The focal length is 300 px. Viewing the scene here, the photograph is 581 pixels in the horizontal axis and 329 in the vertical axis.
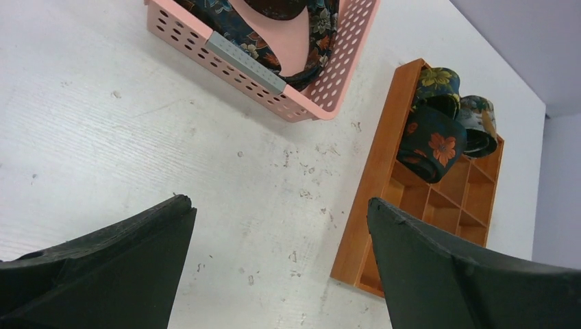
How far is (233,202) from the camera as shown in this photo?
1.102ft

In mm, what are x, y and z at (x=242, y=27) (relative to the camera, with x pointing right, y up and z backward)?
(-49, 147, -307)

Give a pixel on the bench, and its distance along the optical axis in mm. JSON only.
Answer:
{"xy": [103, 137], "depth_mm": 277}

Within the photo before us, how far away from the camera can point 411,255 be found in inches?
3.73

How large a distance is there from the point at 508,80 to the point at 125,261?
84.1 cm

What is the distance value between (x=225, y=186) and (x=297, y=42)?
0.208 m

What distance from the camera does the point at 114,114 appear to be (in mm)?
283

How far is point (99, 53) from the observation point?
0.280 meters

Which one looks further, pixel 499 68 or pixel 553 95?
pixel 553 95

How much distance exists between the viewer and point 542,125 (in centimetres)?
75.2

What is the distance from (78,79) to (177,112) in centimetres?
9.0

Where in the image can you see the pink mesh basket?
(322,103)

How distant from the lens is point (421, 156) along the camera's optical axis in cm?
37.7

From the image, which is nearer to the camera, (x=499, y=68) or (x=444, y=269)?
(x=444, y=269)

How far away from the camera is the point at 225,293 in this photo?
1.062 ft

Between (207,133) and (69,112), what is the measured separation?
0.125 metres

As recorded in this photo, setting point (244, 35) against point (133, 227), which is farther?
point (244, 35)

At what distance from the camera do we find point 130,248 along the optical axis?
0.091 meters

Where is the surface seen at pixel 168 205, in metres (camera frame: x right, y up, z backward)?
(-0.050, -0.016, -0.124)
